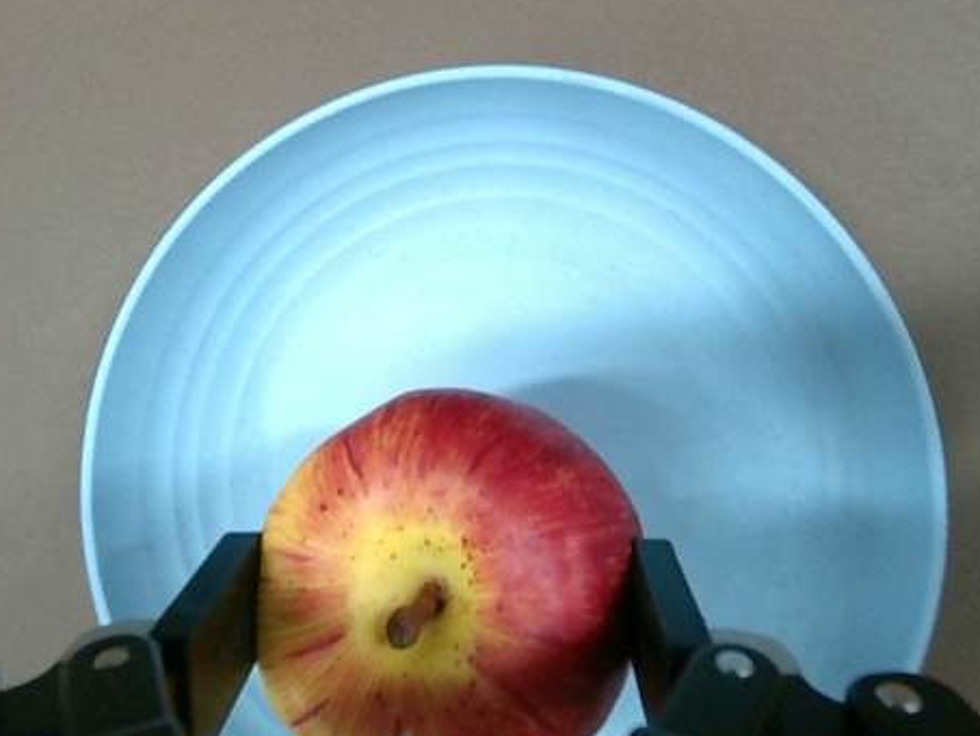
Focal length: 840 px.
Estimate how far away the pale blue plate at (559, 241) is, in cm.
19.3
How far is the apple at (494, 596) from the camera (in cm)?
14.2
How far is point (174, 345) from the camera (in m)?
0.211
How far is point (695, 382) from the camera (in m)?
0.207
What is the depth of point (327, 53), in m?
0.229
